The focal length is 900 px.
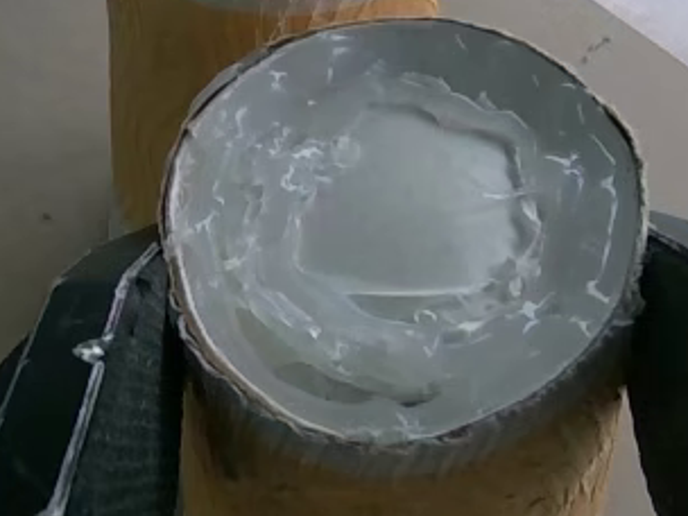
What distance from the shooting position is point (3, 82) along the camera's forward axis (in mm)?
216

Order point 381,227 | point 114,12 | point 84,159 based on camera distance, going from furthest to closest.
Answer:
point 84,159, point 114,12, point 381,227

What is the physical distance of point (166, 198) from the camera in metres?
0.092

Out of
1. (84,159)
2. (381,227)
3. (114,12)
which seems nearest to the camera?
(381,227)

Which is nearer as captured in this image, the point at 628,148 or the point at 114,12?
the point at 628,148

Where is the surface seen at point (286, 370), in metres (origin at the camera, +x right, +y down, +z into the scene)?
(-0.005, 0.010, 0.084)

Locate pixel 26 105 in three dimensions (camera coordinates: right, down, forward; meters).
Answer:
(-0.078, -0.037, 0.212)

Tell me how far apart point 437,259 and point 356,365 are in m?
0.014

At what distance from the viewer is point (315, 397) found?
0.082 meters

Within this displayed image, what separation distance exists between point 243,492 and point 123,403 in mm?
23

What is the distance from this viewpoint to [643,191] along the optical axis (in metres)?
0.092

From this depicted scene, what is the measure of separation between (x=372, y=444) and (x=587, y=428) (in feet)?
0.080

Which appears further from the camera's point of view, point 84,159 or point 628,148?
point 84,159

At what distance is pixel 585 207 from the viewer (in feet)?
0.302

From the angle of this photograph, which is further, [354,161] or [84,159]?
[84,159]

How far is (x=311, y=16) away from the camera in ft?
0.409

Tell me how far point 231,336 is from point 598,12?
0.191 metres

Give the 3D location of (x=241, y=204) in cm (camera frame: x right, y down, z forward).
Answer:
(-1.1, -0.6, 9.3)

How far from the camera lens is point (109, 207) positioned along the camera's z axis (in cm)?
19.7

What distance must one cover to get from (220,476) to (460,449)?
2.8 centimetres

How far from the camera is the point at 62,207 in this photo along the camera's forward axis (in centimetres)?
19.6

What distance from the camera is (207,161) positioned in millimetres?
95
